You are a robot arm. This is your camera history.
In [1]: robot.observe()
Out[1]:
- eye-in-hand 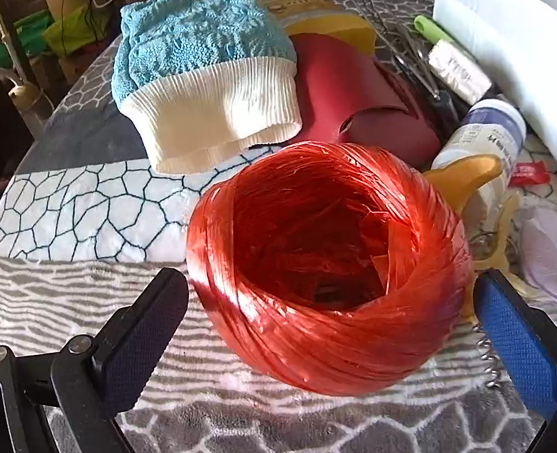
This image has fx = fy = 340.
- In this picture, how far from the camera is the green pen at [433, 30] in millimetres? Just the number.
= 305
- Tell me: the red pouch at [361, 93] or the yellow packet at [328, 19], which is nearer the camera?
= red pouch
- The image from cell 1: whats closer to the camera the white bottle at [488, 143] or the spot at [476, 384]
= spot at [476, 384]
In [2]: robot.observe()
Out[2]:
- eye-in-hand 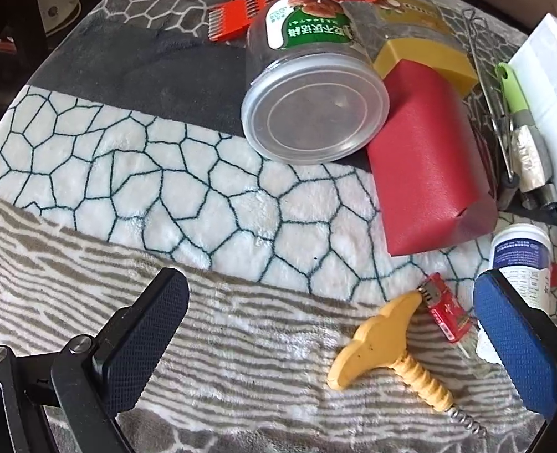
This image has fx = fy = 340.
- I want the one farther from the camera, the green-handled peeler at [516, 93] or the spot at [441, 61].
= green-handled peeler at [516, 93]
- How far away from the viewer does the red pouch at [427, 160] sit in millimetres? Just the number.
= 171
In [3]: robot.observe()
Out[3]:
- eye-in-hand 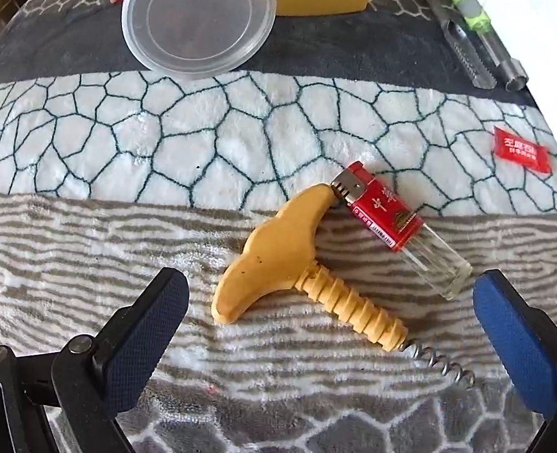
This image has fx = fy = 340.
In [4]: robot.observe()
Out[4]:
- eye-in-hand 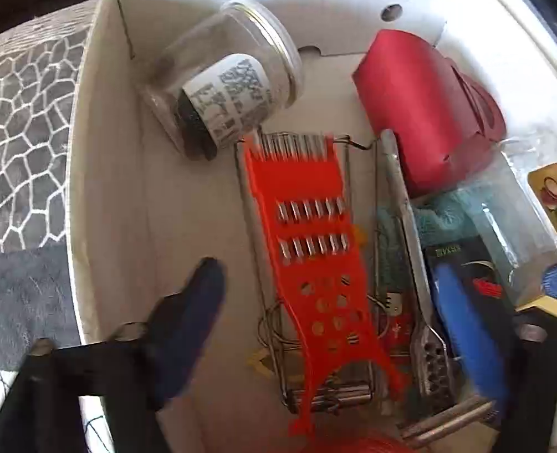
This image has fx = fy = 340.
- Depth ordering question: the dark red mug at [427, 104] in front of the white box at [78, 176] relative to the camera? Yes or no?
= No
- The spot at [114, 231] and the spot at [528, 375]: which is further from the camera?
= spot at [114, 231]
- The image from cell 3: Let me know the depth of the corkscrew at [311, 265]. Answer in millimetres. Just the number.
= 136
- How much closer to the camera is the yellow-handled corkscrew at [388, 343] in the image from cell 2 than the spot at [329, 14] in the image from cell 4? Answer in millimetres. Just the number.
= 58
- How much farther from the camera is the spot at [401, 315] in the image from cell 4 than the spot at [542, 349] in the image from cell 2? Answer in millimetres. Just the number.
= 127
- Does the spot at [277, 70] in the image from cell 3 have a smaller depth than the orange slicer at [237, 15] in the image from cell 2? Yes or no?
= Yes
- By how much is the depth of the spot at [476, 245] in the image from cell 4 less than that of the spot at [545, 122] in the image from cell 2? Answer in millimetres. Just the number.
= 68
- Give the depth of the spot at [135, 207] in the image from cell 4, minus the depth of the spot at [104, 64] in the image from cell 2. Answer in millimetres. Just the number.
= -35
